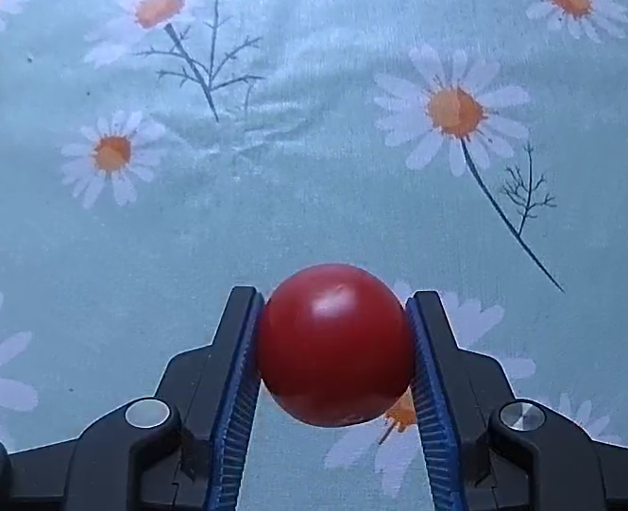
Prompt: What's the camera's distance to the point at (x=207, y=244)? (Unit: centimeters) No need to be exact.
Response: About 19 cm.

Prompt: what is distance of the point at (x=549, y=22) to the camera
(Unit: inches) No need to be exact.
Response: About 9 in.

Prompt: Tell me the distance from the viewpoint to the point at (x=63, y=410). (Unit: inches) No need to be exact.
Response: About 7 in.

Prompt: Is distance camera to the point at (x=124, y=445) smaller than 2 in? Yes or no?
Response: No.

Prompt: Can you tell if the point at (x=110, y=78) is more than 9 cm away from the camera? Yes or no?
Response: Yes.

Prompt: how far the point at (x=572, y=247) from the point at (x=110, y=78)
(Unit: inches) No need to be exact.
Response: About 7 in.

